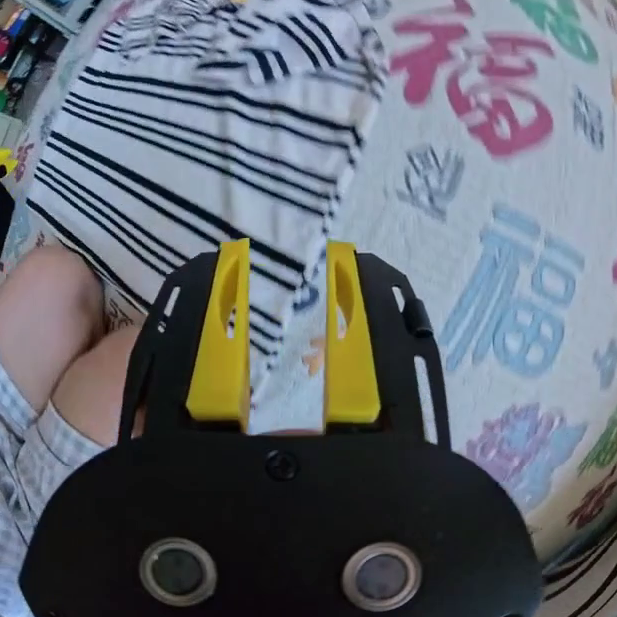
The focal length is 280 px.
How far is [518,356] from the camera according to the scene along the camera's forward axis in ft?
0.758

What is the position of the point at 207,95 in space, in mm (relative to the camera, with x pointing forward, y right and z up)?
(256, -119, 249)

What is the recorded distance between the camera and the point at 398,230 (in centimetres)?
23.6

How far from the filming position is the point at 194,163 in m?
0.269

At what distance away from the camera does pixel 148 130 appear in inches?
10.96

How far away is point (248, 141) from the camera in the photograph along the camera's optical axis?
252mm

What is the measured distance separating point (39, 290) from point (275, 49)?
41.6 centimetres

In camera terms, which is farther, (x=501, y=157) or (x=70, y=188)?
(x=70, y=188)

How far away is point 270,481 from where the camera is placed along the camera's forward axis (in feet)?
0.162

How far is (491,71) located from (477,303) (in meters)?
0.241

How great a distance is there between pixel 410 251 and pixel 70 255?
423mm

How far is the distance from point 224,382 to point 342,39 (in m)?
0.345

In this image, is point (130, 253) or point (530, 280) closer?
point (530, 280)

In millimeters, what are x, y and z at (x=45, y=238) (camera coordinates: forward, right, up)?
(355, -471, 100)

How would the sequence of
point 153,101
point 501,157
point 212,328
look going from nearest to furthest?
1. point 212,328
2. point 501,157
3. point 153,101

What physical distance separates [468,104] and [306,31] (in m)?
0.203

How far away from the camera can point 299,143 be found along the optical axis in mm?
241

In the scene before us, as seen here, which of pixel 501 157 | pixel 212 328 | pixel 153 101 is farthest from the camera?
pixel 153 101

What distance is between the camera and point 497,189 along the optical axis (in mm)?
211

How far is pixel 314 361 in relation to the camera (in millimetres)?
269

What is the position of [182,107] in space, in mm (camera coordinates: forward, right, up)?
(264, -155, 243)

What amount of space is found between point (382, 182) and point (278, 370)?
0.204m

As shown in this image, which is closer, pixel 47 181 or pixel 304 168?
pixel 304 168
